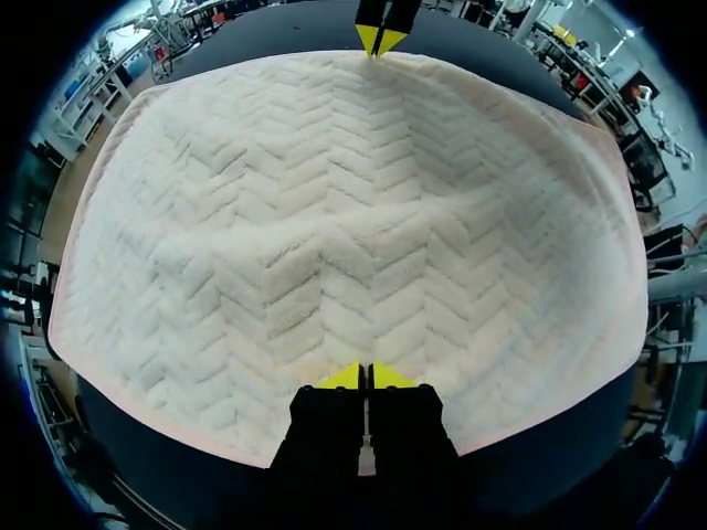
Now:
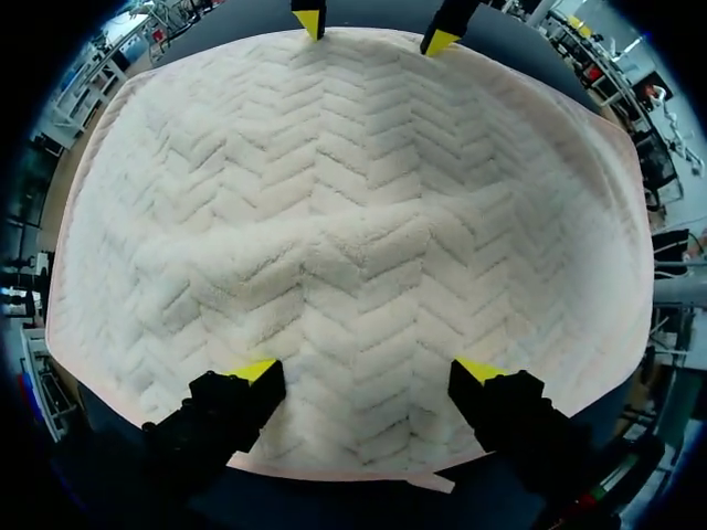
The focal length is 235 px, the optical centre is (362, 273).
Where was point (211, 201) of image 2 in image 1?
[233, 202]
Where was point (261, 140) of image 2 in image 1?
[278, 151]
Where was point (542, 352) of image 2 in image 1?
[542, 337]
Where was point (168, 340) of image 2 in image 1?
[185, 333]
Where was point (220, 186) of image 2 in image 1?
[241, 189]
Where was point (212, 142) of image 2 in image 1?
[233, 151]
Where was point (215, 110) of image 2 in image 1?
[233, 124]
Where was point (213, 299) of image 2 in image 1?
[234, 290]
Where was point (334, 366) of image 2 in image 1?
[350, 350]
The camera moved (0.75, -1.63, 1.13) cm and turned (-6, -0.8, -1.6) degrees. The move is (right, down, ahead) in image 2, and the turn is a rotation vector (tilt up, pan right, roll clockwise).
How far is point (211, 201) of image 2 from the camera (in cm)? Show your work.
Match in image 1: (233, 202)
Lens distortion: too large to triangulate
Depth ≈ 9.8 cm
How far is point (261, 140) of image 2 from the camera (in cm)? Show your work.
Match in image 1: (278, 151)
Lens distortion: too large to triangulate
Depth ≈ 10.3 cm
